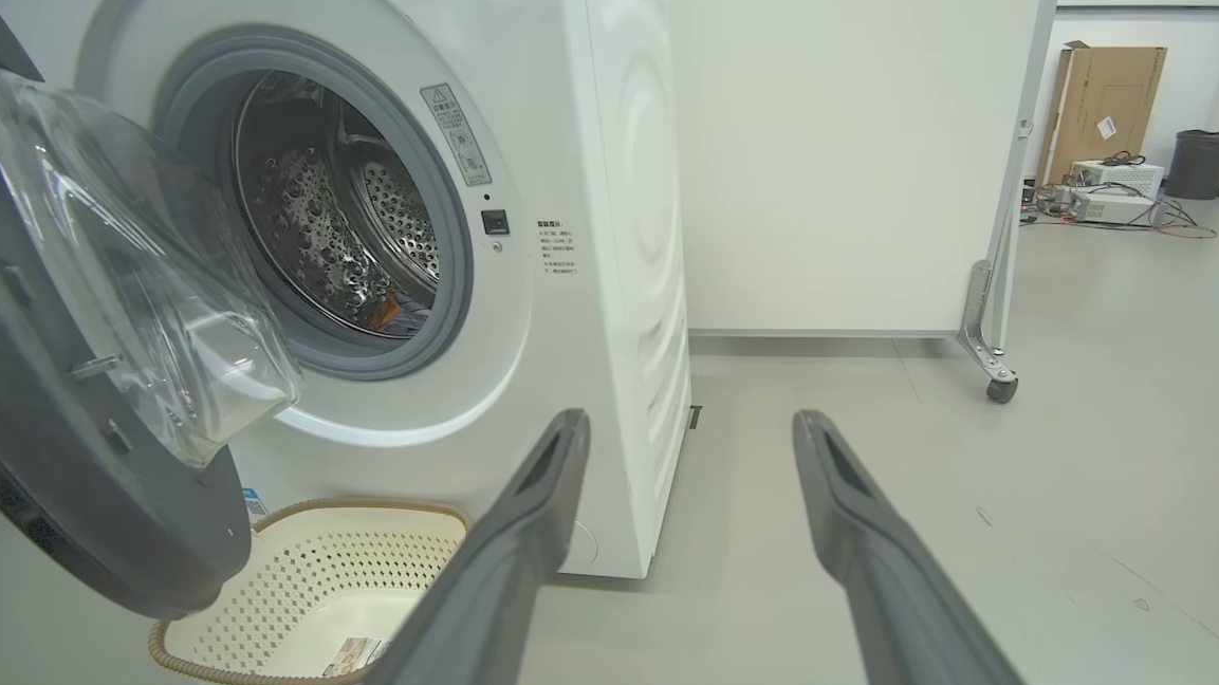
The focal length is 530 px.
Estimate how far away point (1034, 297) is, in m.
1.33
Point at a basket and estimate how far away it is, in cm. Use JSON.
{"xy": [278, 649], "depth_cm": 56.5}
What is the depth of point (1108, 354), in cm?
105.4
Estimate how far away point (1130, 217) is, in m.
1.91
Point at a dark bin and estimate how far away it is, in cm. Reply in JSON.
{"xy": [1204, 149], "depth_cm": 207.5}
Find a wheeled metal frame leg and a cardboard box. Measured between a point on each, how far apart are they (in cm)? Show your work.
Wheeled metal frame leg: pixel (1002, 385), depth: about 90.8 cm
Cardboard box: pixel (1106, 75), depth: about 218.3 cm
Difference across the image: about 185.9 cm
Depth difference = 218.3 - 90.8 = 127.5 cm
Distance = sqrt(difference across the image^2 + depth difference^2) = sqrt(185.9^2 + 127.5^2) = 225.4 cm
